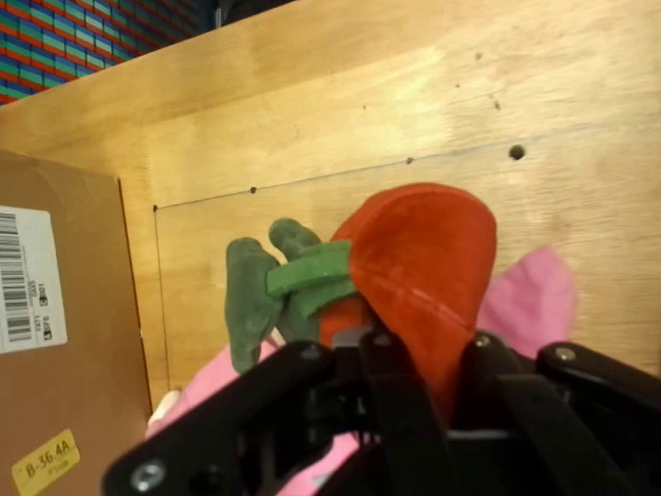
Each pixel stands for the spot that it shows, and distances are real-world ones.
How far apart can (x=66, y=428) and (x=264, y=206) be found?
0.721 feet

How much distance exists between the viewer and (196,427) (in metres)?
0.09

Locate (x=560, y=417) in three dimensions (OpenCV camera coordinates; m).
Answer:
(0.042, 0.031, 0.093)

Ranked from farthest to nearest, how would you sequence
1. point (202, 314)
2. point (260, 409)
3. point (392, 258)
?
1. point (202, 314)
2. point (392, 258)
3. point (260, 409)

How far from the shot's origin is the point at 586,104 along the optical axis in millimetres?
315

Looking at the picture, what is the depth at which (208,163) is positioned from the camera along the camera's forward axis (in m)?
0.42

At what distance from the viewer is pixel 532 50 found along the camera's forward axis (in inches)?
12.88

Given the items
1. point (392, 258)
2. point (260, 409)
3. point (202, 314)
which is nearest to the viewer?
point (260, 409)

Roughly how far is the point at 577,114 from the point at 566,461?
0.29 metres

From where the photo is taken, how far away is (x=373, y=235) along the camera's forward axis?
0.15 metres

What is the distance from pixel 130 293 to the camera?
1.461ft

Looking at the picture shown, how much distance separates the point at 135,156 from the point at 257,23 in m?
0.16

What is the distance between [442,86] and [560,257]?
13.7 cm

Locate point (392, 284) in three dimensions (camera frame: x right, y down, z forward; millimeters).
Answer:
(17, 10, 142)

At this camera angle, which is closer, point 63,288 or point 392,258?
point 392,258

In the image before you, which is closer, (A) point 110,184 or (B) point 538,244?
(B) point 538,244

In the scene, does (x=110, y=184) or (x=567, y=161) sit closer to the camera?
(x=567, y=161)

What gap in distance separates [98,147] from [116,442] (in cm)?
26.5

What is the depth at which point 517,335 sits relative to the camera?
1.051 ft

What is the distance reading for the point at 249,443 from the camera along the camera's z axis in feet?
0.31

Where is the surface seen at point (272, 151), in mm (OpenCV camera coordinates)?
(-46, -76, 398)

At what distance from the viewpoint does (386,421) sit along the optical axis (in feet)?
0.30

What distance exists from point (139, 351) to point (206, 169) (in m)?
0.17
